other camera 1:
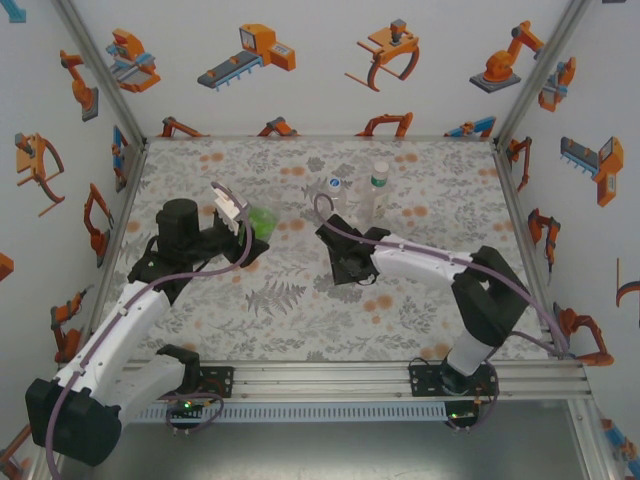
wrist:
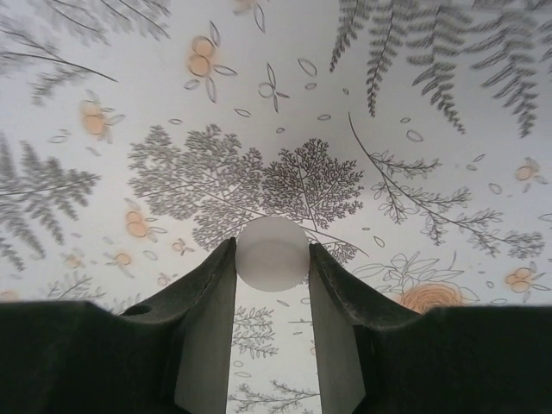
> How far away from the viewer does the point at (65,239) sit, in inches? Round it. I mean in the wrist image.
8
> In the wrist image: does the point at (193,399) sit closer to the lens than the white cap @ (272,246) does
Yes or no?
Yes
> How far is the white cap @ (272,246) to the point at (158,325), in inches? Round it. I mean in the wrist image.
4
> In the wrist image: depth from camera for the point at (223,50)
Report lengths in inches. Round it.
6
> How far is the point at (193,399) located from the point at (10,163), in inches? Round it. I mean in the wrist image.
7
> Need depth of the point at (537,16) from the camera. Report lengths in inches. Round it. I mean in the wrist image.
5
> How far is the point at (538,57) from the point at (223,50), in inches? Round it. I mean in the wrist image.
5
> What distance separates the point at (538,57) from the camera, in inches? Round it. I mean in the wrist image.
6
